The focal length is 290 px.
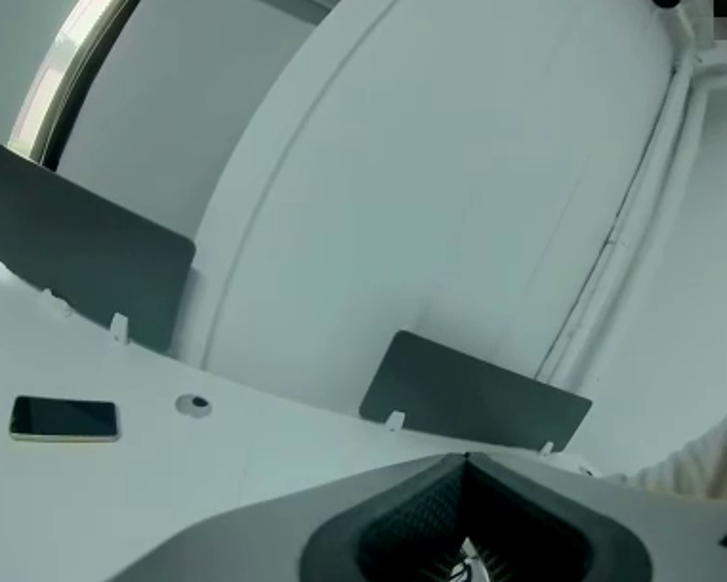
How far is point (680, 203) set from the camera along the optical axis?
2.316 feet

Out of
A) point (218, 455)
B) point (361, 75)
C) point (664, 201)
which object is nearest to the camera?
point (218, 455)

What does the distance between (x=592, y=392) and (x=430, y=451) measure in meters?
0.687

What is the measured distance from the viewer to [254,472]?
42.4 centimetres

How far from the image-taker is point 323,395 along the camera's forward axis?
76.3 cm

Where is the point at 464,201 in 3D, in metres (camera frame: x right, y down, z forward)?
(0.253, -0.241, 0.710)

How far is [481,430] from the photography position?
718 mm

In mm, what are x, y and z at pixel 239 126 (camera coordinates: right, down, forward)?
(-336, -414, 718)

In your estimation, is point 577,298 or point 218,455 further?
point 577,298

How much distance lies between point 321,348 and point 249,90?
0.694 m

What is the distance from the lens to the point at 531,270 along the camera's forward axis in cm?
77.9

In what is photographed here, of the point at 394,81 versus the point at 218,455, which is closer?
the point at 218,455

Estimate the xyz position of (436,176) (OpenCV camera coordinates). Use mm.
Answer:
(168, -290, 687)

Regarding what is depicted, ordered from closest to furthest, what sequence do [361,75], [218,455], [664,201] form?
[218,455]
[361,75]
[664,201]

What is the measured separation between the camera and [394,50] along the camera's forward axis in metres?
0.607

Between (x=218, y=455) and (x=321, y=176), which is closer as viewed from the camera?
(x=218, y=455)

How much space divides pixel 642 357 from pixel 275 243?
4.063 feet

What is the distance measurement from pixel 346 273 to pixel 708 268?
125.0 cm

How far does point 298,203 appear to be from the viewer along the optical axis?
2.171 ft

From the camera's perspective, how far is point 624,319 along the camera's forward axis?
2.489ft

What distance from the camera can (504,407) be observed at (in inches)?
28.03

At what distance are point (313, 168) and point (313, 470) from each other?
607 mm

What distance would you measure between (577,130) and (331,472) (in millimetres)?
1154
